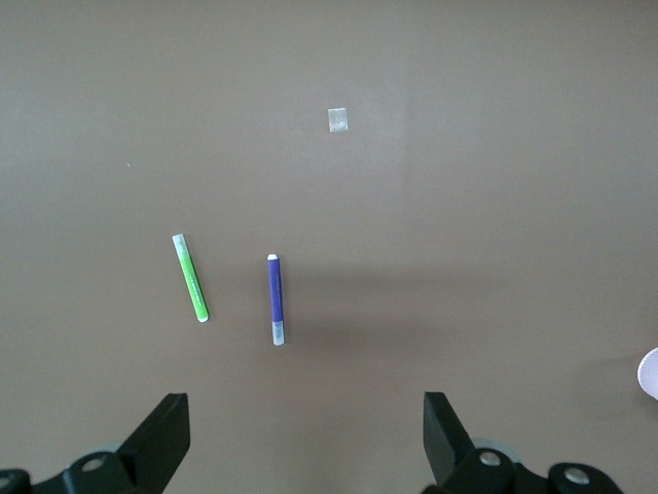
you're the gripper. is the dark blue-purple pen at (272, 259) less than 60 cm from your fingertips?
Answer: yes
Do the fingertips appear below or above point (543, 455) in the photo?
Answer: above
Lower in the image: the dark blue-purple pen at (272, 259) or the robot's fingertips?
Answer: the robot's fingertips
